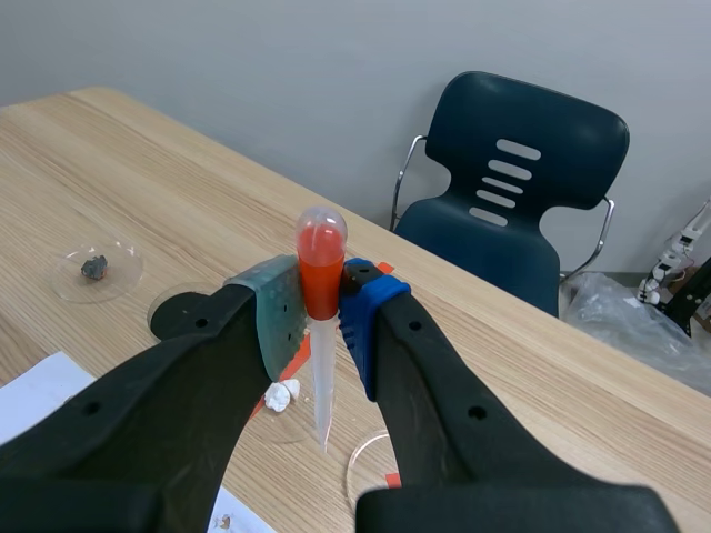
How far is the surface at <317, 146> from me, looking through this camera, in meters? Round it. around 1.19 m
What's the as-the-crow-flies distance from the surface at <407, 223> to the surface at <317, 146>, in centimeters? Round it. around 33 cm
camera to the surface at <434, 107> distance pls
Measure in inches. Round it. around 44 in
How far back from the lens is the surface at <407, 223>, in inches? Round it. around 46 in
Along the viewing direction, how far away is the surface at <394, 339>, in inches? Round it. around 3 in
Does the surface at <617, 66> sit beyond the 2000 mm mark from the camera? no
